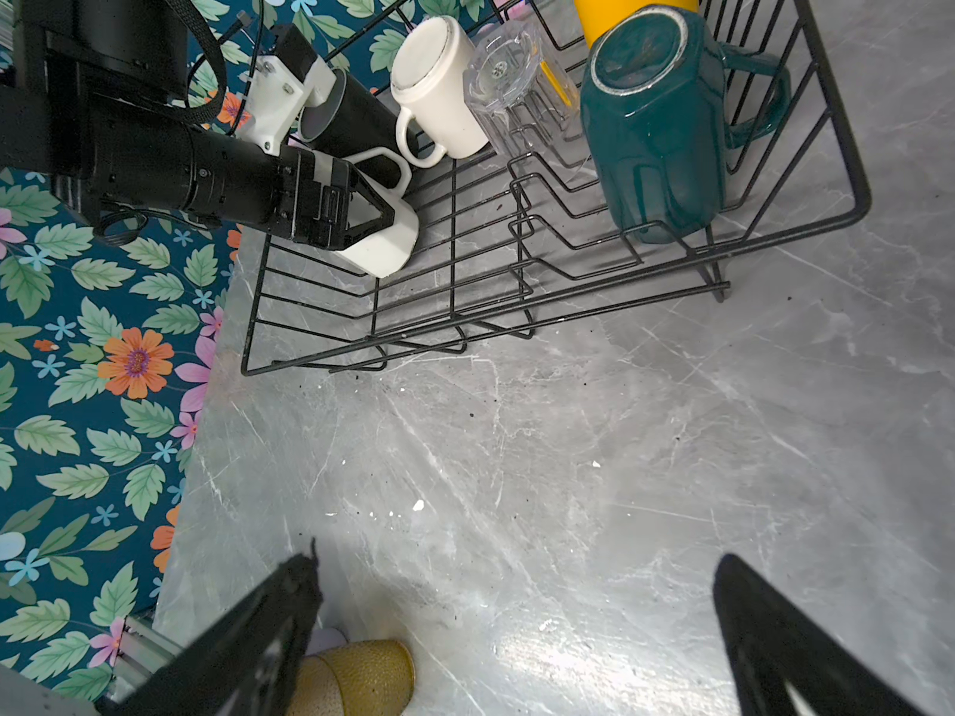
Q1. With respect to the camera, is the green mug seen at 660,132 moved farther or closer when it's brought to the tall white mug seen at 433,55?
A1. farther

Q2. In the frame, which way do you look from the black mug seen at 350,125 to find the black dish rack seen at 525,259: down or up?
A2. down

Q3. in this photo, which way does the tall white mug seen at 433,55 have to slide to end up at the green mug seen at 660,132: right or left?
A3. right

